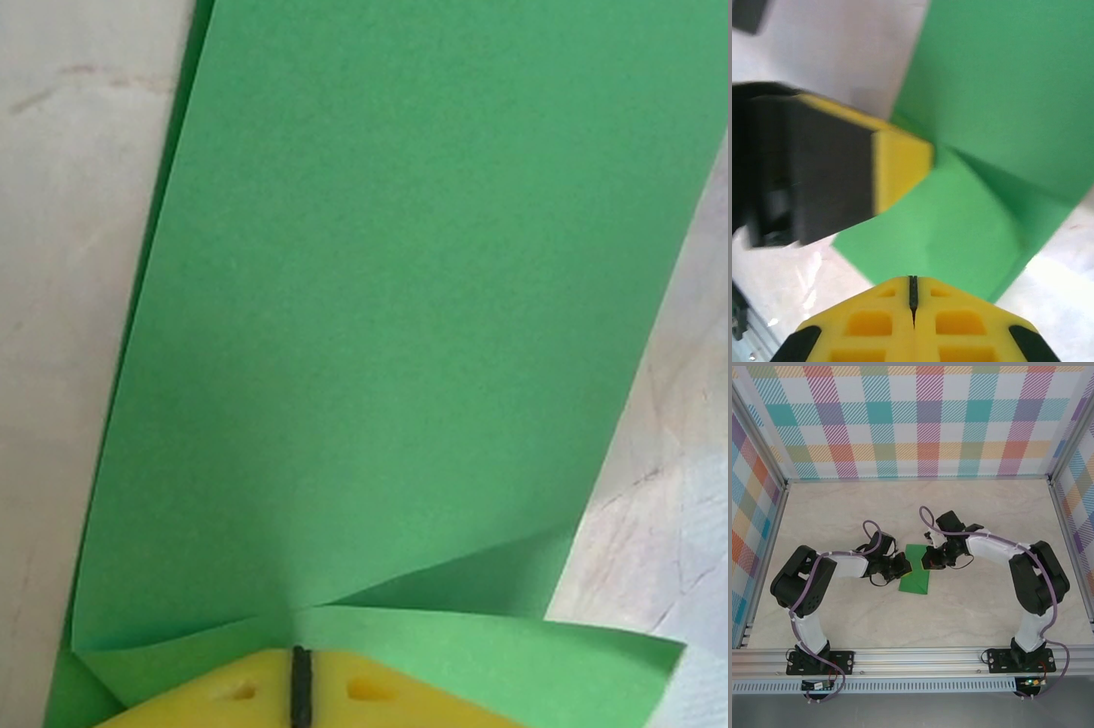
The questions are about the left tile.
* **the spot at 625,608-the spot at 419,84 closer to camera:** the spot at 419,84
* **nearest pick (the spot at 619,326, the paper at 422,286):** the paper at 422,286
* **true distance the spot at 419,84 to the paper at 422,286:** 2.2 cm
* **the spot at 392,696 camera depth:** 7.6 cm
